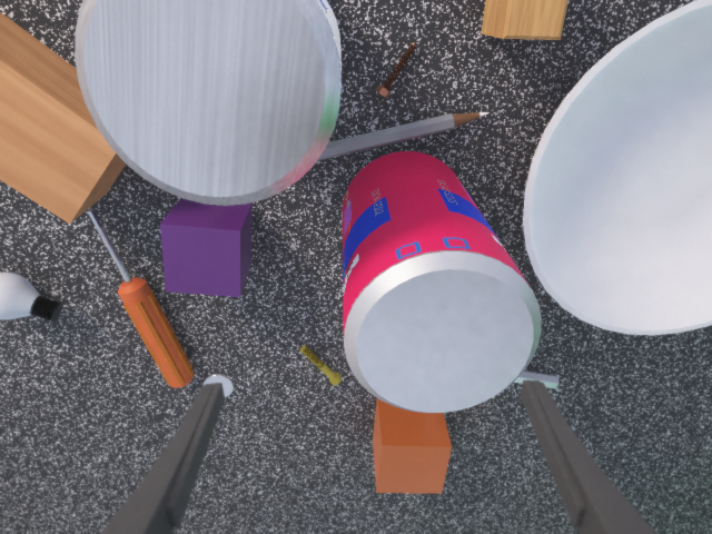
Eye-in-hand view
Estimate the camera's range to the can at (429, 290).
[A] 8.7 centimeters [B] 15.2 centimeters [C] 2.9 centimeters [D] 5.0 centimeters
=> [B]
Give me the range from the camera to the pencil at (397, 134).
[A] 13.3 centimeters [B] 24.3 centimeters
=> [B]
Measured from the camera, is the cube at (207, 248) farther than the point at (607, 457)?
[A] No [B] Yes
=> [A]
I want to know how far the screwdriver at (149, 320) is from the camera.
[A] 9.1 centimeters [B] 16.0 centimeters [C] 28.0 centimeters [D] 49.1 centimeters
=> [C]
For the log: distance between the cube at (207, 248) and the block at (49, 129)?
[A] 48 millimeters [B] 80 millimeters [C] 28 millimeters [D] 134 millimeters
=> [B]
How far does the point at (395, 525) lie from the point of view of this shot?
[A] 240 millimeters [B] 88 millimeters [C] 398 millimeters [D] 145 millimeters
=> [C]
